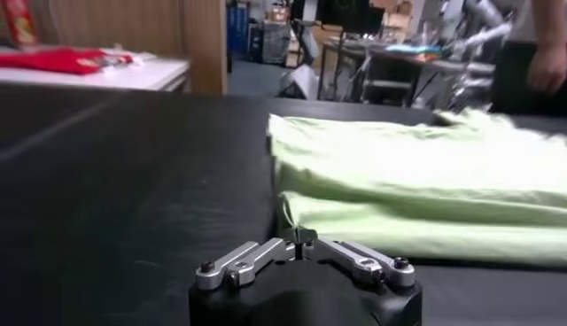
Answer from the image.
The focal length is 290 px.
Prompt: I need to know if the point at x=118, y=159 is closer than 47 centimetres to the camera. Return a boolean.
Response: True

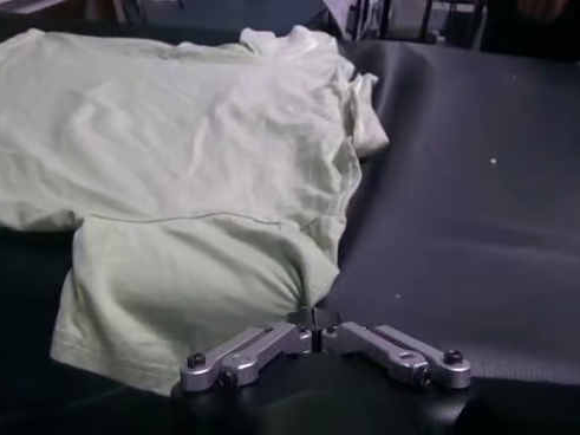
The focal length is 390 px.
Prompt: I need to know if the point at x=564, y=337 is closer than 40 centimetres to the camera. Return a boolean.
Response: True

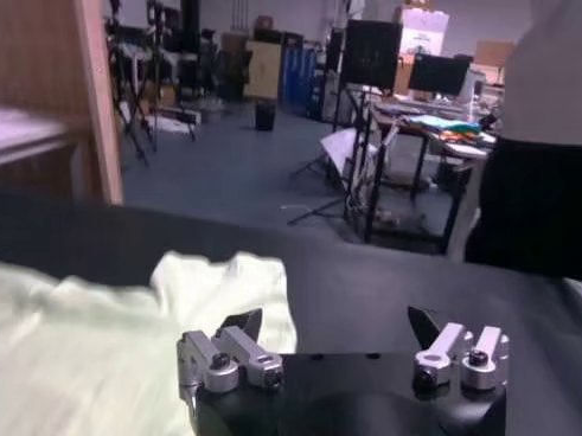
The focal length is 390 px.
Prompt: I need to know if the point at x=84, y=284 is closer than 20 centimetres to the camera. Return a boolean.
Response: False

